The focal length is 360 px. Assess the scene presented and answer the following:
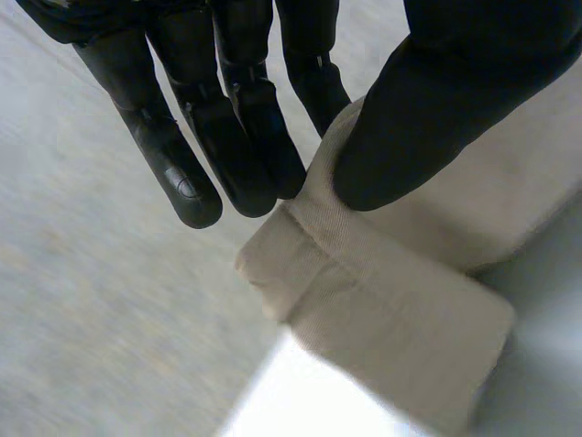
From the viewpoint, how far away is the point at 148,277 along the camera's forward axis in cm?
59.8

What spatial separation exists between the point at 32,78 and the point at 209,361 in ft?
1.82

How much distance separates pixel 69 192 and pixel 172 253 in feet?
0.63

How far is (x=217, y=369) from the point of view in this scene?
0.61m

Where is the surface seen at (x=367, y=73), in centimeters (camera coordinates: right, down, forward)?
(15.6, -29.8, 73.8)

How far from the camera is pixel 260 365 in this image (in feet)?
2.05

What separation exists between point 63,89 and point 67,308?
0.36 metres

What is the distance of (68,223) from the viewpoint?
57.9cm

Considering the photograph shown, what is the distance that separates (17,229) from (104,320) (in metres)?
0.20

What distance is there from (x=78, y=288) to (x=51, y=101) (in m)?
0.31

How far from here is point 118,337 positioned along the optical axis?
1.893 feet

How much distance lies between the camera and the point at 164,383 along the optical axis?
0.58 metres

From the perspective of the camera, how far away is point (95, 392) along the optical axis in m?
0.56

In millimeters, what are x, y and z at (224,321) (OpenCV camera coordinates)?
(-115, 177, 618)

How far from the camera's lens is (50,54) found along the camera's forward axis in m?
0.60

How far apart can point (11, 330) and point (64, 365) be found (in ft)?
0.31

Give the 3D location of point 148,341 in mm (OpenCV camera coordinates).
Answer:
(-233, 202, 587)

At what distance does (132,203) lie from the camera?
0.60m
